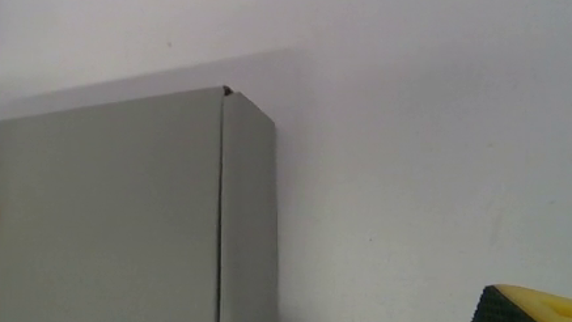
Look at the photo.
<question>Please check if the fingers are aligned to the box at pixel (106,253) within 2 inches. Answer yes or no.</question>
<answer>no</answer>
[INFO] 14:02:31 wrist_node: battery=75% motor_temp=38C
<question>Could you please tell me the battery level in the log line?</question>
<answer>75%</answer>
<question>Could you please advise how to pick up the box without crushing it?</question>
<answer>Grip opposite sides gently.</answer>
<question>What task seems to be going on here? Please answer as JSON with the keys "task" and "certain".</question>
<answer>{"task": "possibly approaching or inspecting a box", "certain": false}</answer>
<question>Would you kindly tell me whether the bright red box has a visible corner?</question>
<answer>Yes, but the box is grey, not red.</answer>
